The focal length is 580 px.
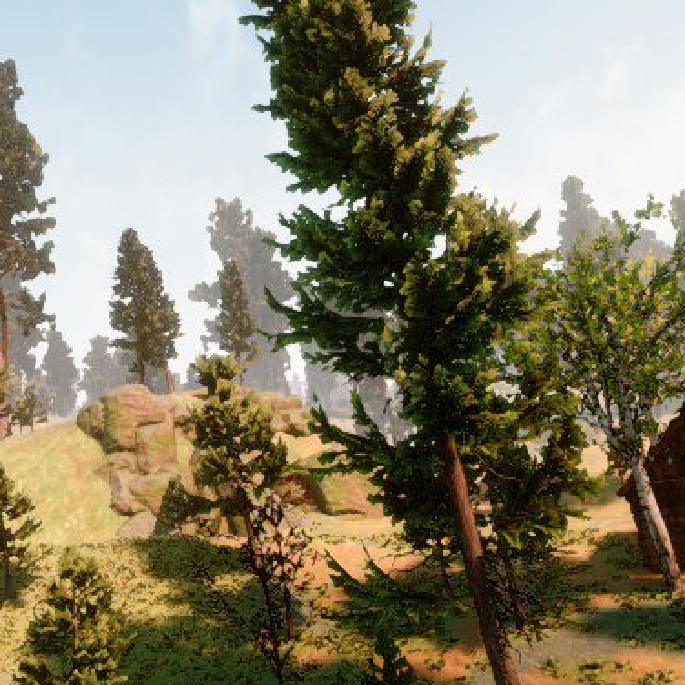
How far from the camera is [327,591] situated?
28.8m

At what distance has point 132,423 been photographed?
1630 inches

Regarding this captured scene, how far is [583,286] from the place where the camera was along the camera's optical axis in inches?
927

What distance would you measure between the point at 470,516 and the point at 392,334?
204 inches

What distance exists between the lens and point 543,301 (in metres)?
24.5

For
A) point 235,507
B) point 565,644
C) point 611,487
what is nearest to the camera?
point 565,644

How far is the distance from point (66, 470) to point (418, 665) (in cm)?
2998

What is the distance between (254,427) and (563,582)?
15.9m

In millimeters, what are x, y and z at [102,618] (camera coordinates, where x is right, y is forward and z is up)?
(-6623, 15475, -7600)

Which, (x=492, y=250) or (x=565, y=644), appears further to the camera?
(x=565, y=644)

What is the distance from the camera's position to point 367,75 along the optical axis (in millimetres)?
15469

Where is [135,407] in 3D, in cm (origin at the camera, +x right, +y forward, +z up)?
(-1528, 4183, -476)

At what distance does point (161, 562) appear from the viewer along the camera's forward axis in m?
29.9

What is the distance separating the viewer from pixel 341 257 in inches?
533

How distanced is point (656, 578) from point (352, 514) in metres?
22.5

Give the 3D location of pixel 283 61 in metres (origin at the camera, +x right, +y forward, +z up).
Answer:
(-1.57, 15.15, 7.25)

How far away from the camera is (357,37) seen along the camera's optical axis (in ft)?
48.3

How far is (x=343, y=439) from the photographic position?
1337 cm

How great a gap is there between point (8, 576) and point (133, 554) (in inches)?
253

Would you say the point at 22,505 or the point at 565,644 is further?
the point at 22,505

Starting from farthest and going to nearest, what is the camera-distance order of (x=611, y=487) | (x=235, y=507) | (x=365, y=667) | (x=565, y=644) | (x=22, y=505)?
(x=611, y=487)
(x=235, y=507)
(x=22, y=505)
(x=365, y=667)
(x=565, y=644)

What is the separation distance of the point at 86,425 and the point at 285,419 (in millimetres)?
21056

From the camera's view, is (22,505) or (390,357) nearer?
(390,357)
